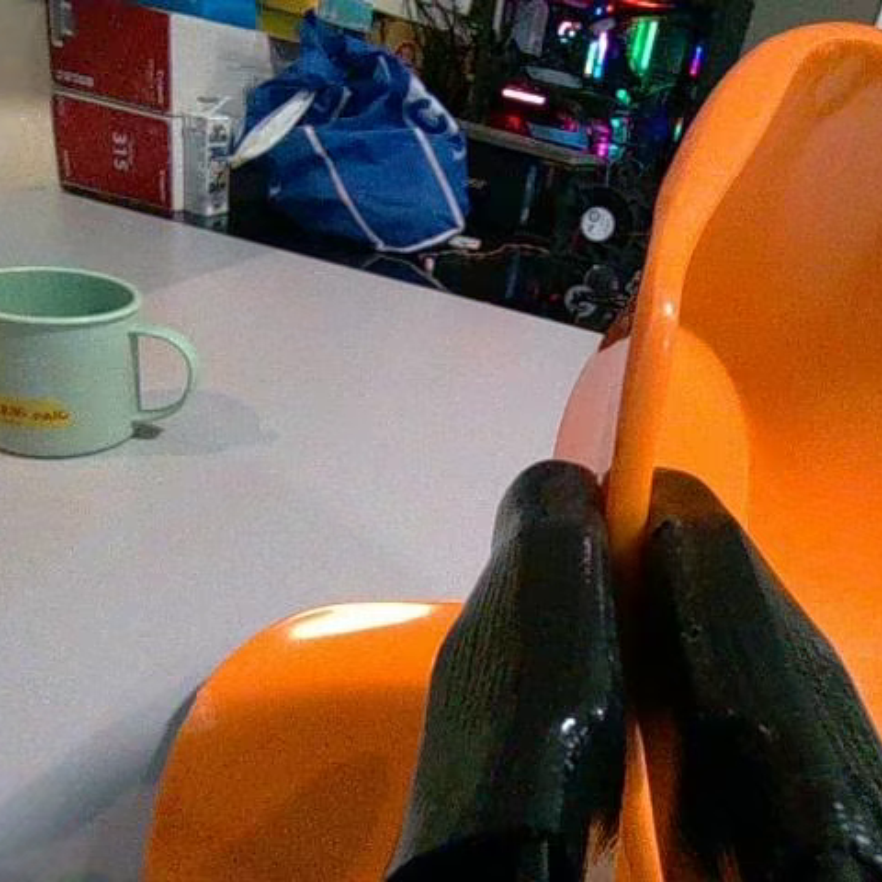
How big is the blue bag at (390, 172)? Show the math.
Physical span ≈ 26.4 cm
Endpoints: (267, 83), (462, 224)
Span in the image = sqrt((462 - 267)^2 + (224 - 83)^2) = 241 px
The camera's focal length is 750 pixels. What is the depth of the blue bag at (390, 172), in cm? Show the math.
Distance = focal length * physical span / span in the image = 750 * 26.4 / 241 = 82.2 cm
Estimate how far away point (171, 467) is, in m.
0.382
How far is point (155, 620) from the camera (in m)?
0.288
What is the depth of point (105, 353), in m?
0.363
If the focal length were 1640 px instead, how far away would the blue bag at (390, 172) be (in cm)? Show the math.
Distance = focal length * physical span / span in the image = 1640 * 26.4 / 241 = 179.7 cm
